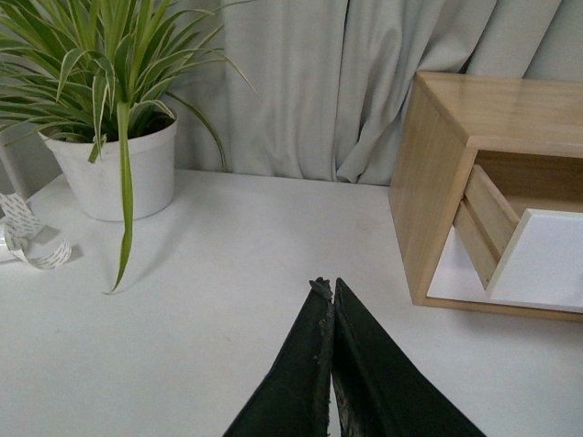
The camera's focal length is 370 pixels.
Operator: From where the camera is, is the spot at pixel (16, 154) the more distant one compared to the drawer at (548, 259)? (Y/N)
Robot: Y
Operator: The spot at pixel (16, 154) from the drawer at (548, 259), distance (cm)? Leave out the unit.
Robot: 70
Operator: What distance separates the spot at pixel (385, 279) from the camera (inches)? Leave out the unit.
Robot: 18
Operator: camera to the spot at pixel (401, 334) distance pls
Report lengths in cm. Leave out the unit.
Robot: 38
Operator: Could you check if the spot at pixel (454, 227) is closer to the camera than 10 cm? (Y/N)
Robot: N
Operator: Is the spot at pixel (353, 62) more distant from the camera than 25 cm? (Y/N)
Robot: Y
